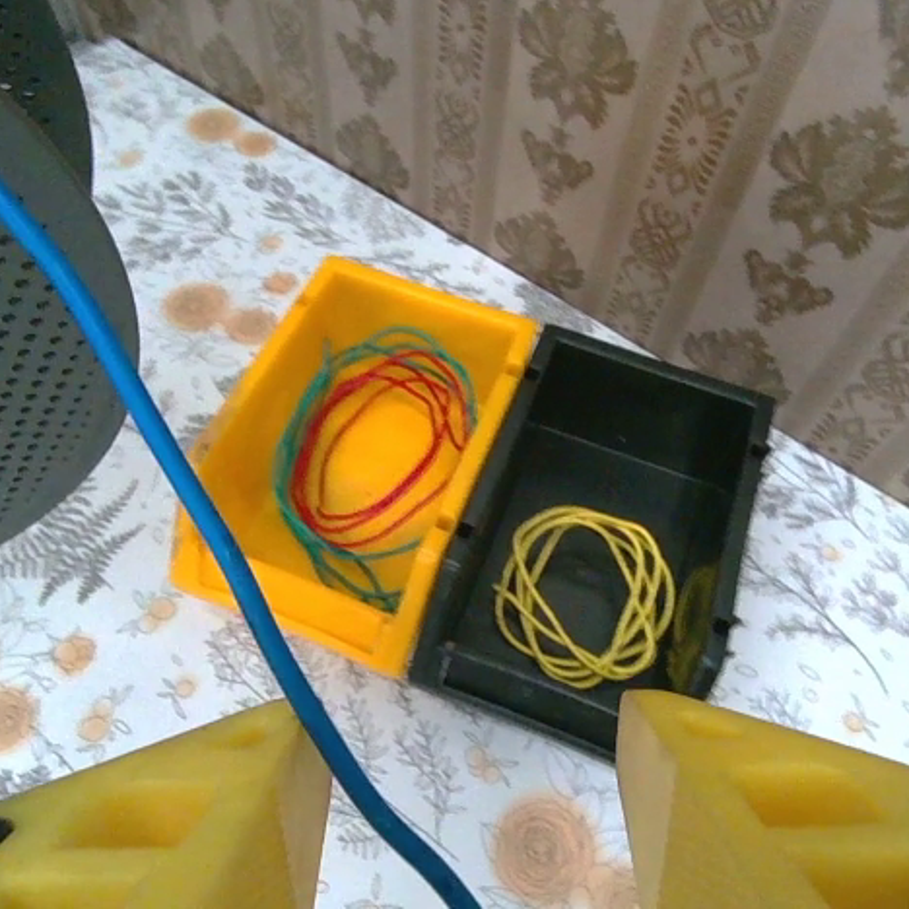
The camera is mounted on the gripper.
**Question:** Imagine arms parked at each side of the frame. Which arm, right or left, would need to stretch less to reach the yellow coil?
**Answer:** Right

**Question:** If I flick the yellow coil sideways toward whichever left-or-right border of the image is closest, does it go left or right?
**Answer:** Right

